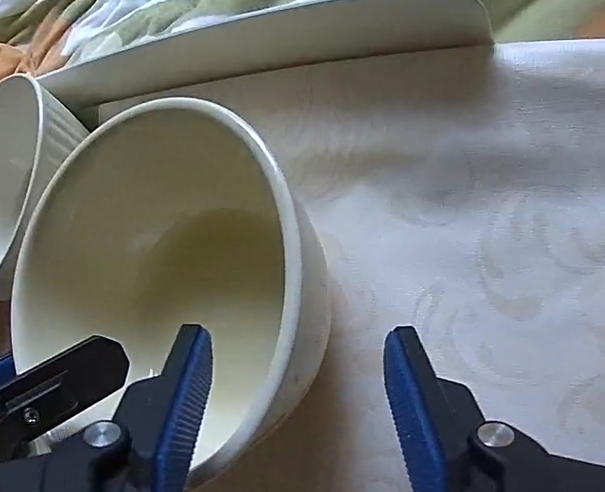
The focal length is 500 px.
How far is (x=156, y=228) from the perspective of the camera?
0.575 ft

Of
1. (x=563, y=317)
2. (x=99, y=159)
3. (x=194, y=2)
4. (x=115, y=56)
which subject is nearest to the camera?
(x=563, y=317)

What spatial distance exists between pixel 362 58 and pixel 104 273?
0.123 meters

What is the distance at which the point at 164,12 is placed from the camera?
0.530 meters

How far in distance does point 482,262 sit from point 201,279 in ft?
0.321

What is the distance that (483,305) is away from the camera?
0.142m

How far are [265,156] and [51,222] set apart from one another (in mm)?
92

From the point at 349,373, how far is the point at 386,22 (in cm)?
11.5

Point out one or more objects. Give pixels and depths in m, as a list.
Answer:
- tabletop (575, 231): 0.133 m

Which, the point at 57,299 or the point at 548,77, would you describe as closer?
the point at 548,77

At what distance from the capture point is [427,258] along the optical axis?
6.01 inches

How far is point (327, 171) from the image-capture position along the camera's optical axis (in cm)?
17.1

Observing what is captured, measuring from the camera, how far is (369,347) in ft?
0.510

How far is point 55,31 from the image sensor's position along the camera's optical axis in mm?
653

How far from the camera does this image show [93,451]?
0.073m

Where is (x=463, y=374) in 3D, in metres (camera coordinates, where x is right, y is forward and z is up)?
(0.049, 0.140, -0.039)

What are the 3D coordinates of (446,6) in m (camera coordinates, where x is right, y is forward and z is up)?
(0.046, 0.138, 0.074)
